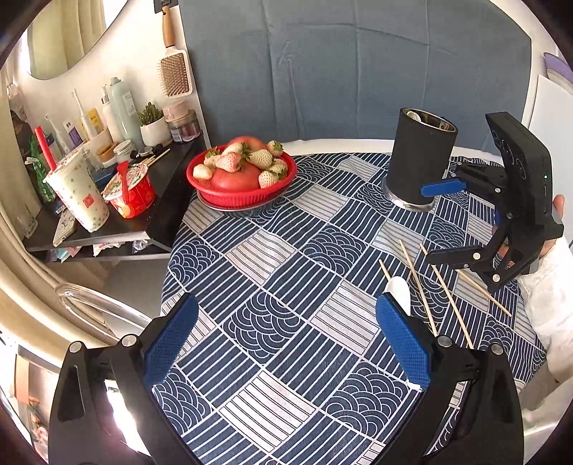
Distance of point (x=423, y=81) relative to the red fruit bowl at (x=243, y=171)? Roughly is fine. 53 cm
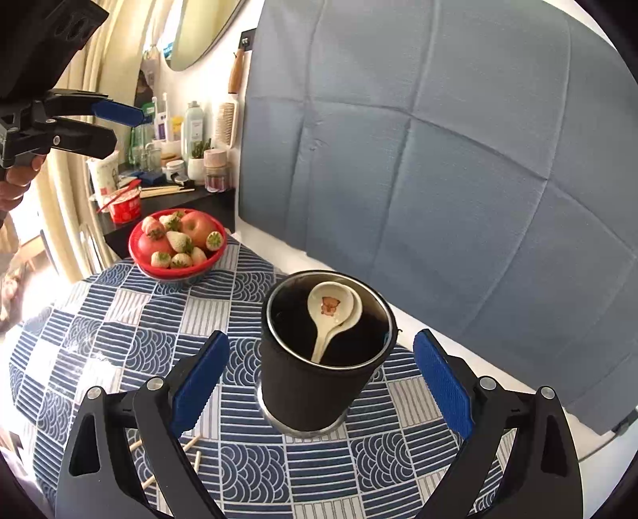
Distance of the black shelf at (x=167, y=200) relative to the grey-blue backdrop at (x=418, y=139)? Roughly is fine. 54 cm
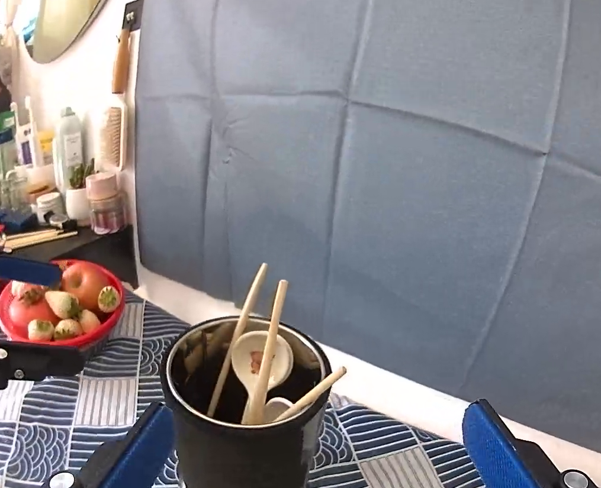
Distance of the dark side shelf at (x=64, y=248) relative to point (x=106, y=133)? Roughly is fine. 21 cm
